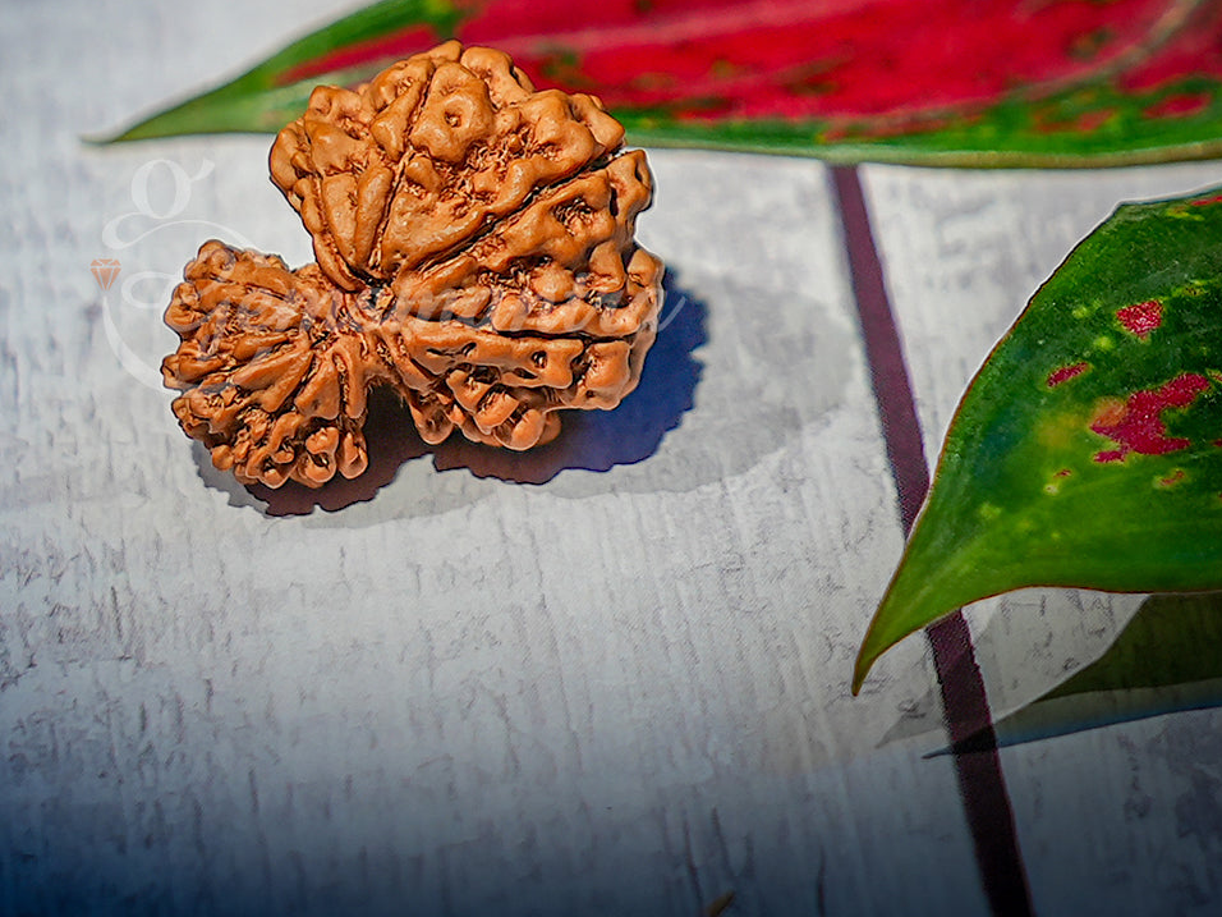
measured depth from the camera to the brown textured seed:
13.4 centimetres
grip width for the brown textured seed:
2.6 centimetres
